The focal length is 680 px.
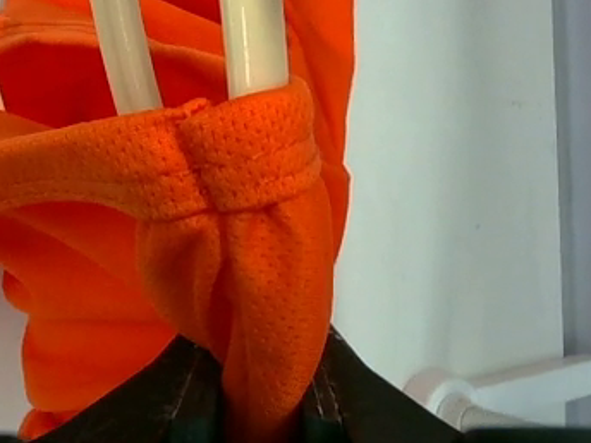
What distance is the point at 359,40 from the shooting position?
459 mm

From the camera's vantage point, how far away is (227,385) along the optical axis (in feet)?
0.32

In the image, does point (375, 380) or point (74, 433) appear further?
point (375, 380)

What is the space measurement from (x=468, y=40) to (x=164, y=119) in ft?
1.50

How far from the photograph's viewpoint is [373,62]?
0.47m

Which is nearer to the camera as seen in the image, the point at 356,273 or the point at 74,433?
the point at 74,433

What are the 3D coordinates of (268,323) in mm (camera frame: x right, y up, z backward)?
(-4, -14, -92)

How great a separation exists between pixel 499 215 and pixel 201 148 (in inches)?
18.71

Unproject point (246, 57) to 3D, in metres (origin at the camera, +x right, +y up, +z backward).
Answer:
(-0.007, 0.022, -0.090)

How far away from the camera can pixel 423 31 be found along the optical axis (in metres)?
0.49

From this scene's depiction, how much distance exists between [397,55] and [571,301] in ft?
0.90

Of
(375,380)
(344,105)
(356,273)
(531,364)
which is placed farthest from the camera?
(531,364)

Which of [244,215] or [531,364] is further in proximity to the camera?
[531,364]

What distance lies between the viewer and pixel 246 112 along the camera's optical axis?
8.8 cm

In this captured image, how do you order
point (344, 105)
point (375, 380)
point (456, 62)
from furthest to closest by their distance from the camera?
point (456, 62), point (344, 105), point (375, 380)

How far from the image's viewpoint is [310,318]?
0.309ft

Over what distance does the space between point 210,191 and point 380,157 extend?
0.39m

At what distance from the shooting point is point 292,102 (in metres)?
0.09

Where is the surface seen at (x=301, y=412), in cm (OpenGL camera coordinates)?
(0.1, -2.6, -9.2)

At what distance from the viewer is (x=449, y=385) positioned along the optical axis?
1.584 ft

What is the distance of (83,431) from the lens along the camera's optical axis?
0.08 m

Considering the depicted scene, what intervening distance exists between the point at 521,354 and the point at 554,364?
2.9 cm

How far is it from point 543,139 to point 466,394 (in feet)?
0.70
